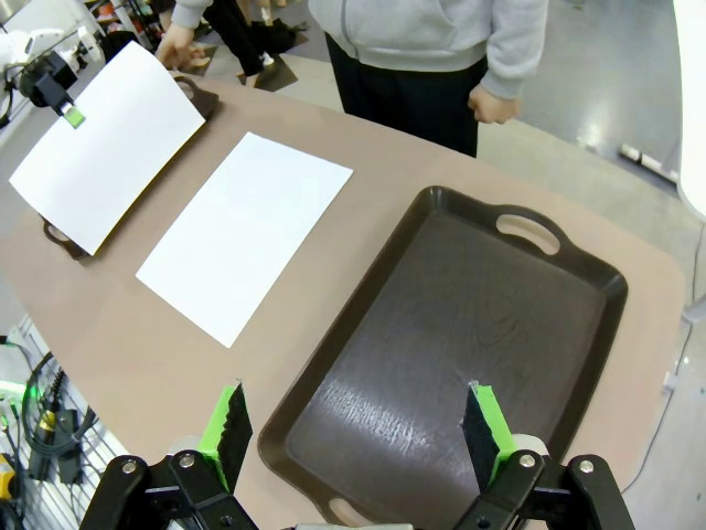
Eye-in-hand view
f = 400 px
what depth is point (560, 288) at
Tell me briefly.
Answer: Looks like 428 mm.
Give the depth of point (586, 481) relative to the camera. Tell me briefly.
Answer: I'd say 75 mm.
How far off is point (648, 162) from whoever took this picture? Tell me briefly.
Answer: Depth: 1445 mm.
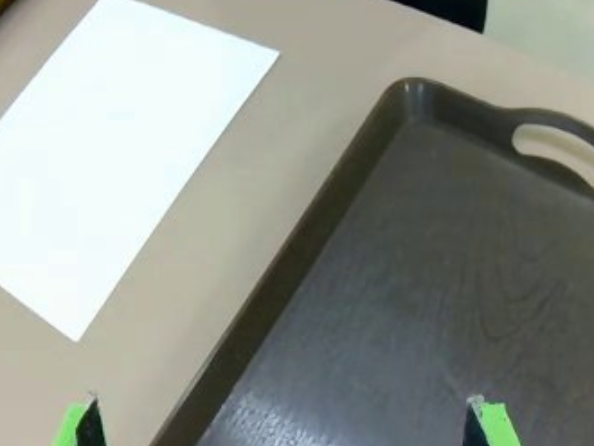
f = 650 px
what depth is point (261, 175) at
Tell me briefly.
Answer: Looks like 504 mm.
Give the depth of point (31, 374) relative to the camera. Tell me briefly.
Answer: I'd say 461 mm.
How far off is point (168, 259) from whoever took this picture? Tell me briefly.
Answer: Depth: 485 mm.
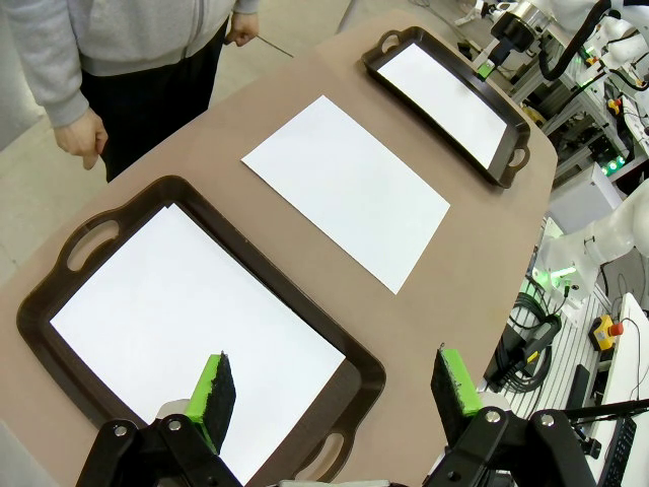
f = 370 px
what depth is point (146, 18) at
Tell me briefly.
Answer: Looks like 408 mm.
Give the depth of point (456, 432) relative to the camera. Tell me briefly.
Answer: I'd say 98 mm.
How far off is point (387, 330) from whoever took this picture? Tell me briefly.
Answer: Depth: 492 mm.
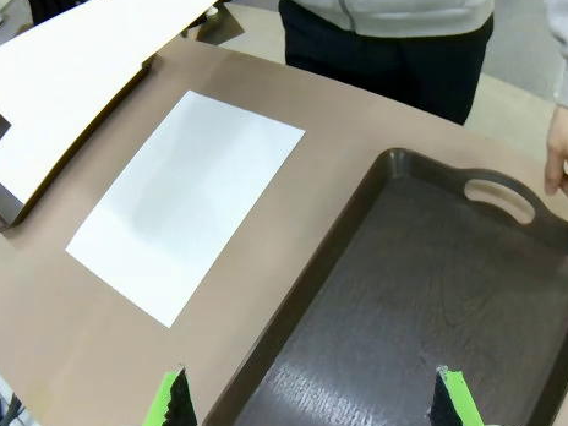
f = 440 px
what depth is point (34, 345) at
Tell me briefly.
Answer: Looks like 499 mm.
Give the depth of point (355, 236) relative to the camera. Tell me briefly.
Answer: I'd say 470 mm.
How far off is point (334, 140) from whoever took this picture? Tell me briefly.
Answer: Depth: 546 mm.
